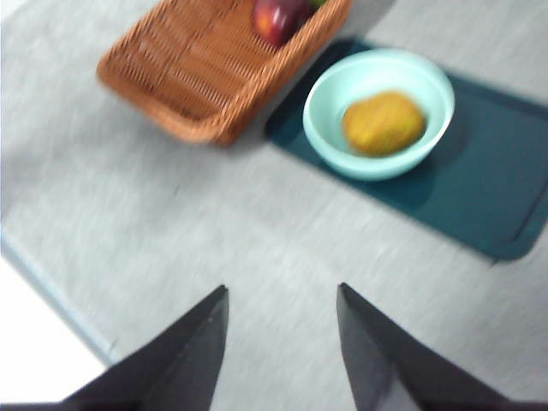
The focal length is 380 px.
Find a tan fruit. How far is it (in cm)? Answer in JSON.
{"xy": [381, 124], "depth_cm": 33.4}
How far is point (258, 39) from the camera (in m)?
0.465
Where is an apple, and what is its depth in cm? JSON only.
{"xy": [278, 19], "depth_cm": 39.7}
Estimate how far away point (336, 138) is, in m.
0.371
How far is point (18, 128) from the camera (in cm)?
49.4
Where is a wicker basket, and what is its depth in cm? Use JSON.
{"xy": [193, 64], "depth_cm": 47.0}
